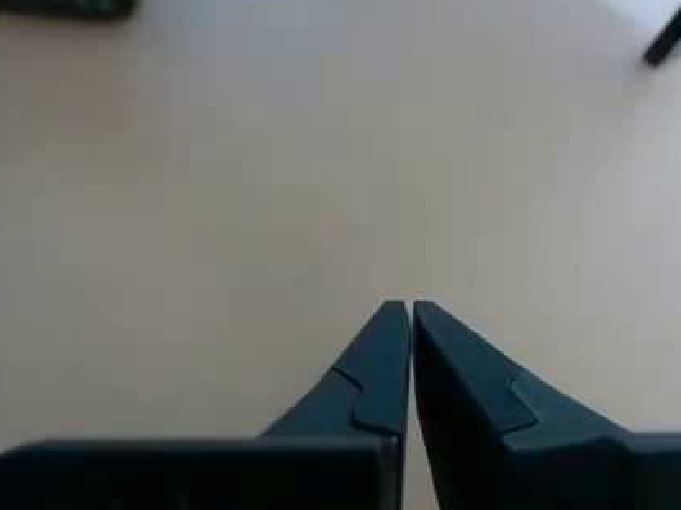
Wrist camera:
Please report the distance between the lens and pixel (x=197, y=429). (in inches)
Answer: about 4.9 inches
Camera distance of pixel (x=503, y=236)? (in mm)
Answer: about 179 millimetres
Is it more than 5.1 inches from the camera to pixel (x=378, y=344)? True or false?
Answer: false
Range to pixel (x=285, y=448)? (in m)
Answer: about 0.035 metres
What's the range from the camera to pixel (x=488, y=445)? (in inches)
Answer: about 2.5 inches
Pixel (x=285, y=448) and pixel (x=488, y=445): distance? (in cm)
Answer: about 3.7 centimetres
